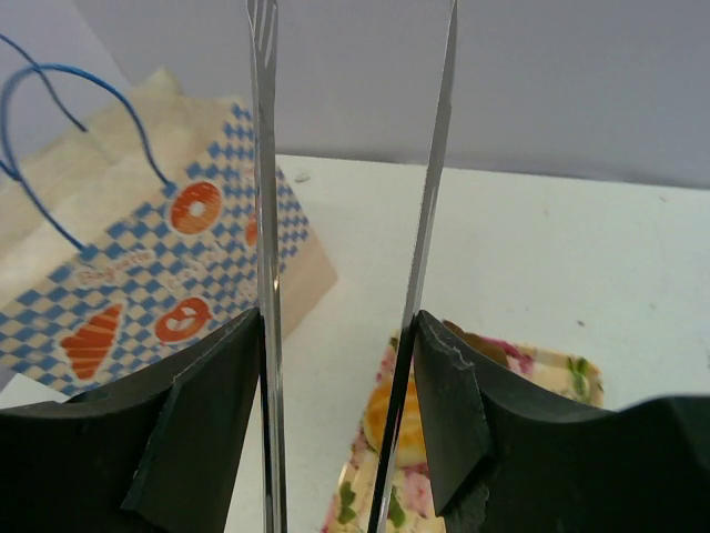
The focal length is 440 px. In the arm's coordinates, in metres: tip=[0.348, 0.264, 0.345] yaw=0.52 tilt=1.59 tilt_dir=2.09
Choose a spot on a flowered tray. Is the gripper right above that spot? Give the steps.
Flowered tray: pixel (570, 376)
Where the gripper would land: (445, 516)
Offset right in the image ≈ 0.138 m
Offset up in the image ≈ 0.116 m
Image right, in the arm's axes = (cos(yaw), sin(yaw)) = (cos(0.52), sin(0.52)) = (0.868, 0.497)
Image up, in the arm's axes = (-sin(yaw), cos(yaw)) = (-0.497, 0.868)
Move = offset right · image right + offset up · image up = 0.138 · (0.868, 0.497) + 0.116 · (-0.497, 0.868) = (0.062, 0.169) m
Target = tip + move = (0.348, 0.264) + (0.062, 0.169) = (0.410, 0.433) m
Length of the move = √(0.062² + 0.169²) = 0.180 m
Lined up (within 0.02 m)? 0.180 ≥ 0.02, so no
